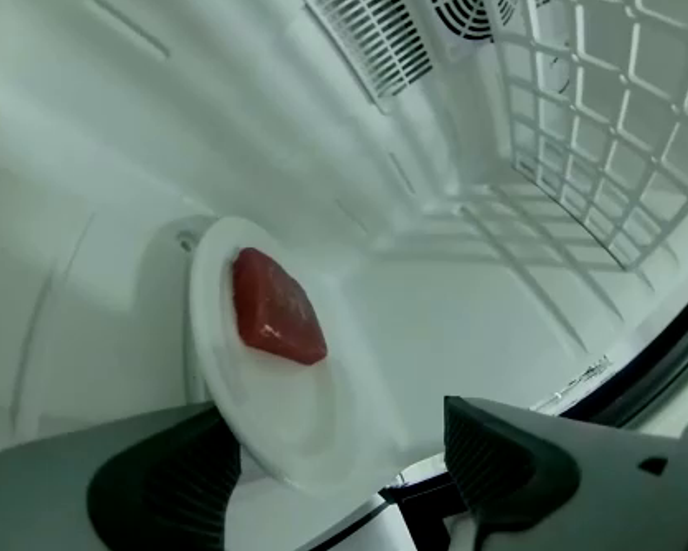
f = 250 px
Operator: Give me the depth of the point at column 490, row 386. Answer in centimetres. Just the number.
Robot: 17.3
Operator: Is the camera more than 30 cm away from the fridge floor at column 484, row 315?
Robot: no
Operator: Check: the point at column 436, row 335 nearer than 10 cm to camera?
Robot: no
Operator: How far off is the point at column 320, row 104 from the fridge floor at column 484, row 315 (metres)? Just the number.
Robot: 0.202
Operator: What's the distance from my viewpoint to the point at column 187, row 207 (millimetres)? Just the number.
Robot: 150
